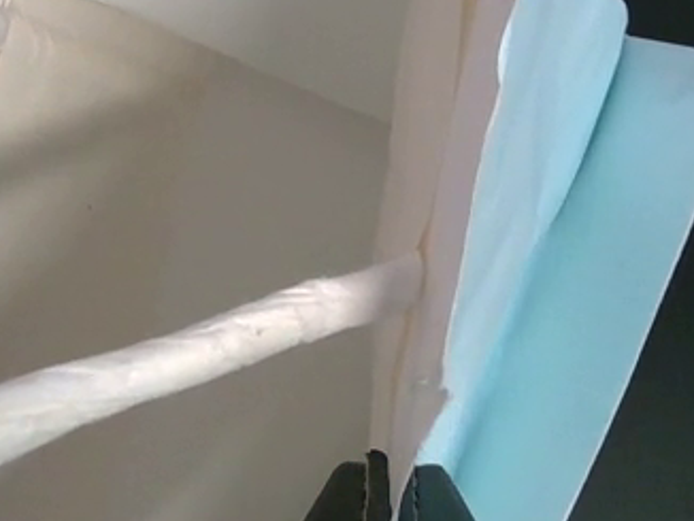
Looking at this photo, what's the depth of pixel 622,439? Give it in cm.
39.5

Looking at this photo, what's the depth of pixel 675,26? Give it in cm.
47.8

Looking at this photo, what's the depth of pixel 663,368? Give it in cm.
41.1

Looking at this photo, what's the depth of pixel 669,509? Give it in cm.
39.1

